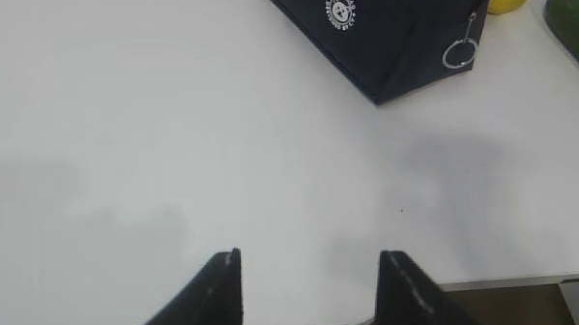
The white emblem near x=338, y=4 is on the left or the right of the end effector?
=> right
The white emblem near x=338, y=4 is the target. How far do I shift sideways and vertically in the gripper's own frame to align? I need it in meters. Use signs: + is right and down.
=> (0.026, -0.051)
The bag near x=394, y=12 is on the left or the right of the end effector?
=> right
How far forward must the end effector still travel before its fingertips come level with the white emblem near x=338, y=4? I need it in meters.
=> 0.312
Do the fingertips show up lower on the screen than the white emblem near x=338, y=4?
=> yes
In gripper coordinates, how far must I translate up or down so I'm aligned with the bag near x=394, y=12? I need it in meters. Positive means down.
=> -0.048
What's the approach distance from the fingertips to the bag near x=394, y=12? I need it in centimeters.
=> 27.0
